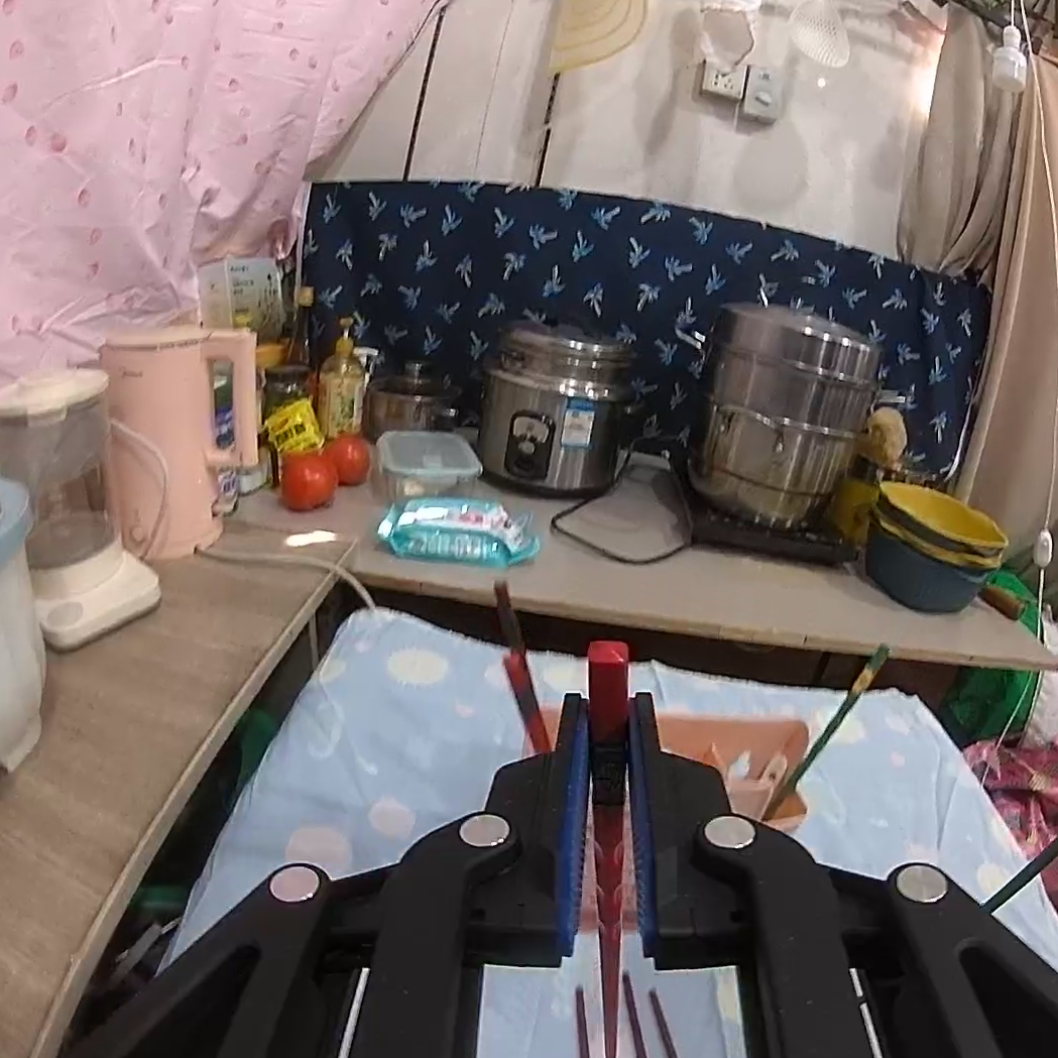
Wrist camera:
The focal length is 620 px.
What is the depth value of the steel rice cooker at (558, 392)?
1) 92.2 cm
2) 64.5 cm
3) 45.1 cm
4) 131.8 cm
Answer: 1
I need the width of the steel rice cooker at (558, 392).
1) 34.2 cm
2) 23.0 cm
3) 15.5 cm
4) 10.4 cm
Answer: 2
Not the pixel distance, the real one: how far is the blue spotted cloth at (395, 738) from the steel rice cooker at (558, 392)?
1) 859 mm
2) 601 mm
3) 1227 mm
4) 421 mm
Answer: 2
